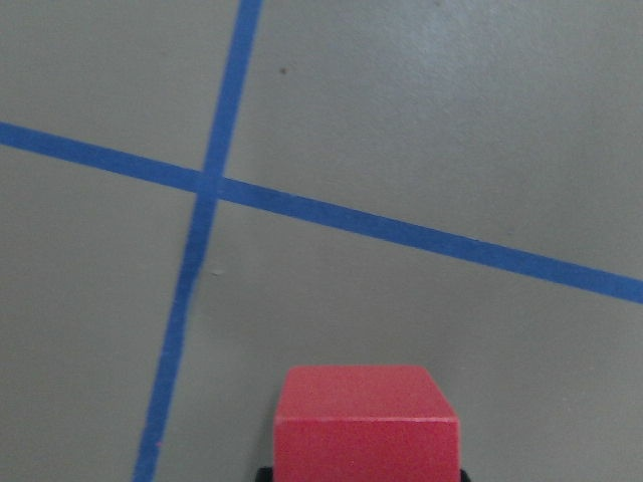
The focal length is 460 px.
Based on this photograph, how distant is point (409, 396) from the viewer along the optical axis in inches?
5.50

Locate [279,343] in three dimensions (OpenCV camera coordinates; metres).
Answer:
(-0.019, 0.047, 0.209)

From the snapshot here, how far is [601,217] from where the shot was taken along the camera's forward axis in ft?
0.664

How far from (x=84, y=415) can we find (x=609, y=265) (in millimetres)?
245

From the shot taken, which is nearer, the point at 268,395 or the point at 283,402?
the point at 283,402

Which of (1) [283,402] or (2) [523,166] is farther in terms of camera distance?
(2) [523,166]

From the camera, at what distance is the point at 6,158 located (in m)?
0.212

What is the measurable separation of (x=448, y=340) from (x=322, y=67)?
13.4cm

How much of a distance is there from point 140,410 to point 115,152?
0.118 metres

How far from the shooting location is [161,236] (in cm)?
21.0

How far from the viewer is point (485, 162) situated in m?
0.204

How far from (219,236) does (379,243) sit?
0.072m

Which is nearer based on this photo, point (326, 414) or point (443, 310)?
point (326, 414)

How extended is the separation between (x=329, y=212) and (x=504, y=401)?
0.376ft

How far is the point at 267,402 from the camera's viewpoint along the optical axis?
20.9 centimetres

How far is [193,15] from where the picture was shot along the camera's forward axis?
8.15 inches

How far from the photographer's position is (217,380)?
210mm

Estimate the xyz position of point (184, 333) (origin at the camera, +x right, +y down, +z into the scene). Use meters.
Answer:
(-0.062, 0.043, 0.210)

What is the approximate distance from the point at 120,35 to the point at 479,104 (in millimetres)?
164

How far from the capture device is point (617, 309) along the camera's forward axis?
7.99 inches

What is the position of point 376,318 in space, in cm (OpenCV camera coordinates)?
(2.4, 3.6, 20.7)
